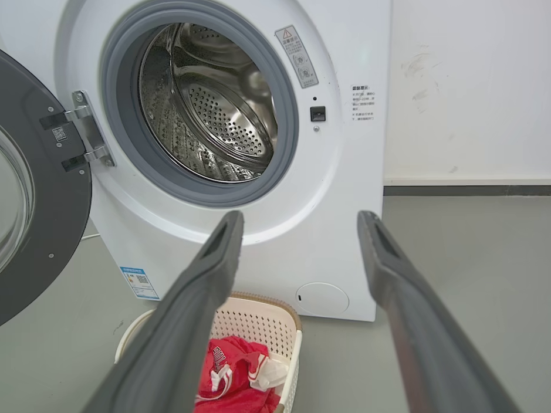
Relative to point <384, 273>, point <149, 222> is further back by 54 cm.
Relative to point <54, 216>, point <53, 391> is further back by 13 cm.
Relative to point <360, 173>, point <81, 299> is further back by 43 cm.
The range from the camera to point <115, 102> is 51 cm.
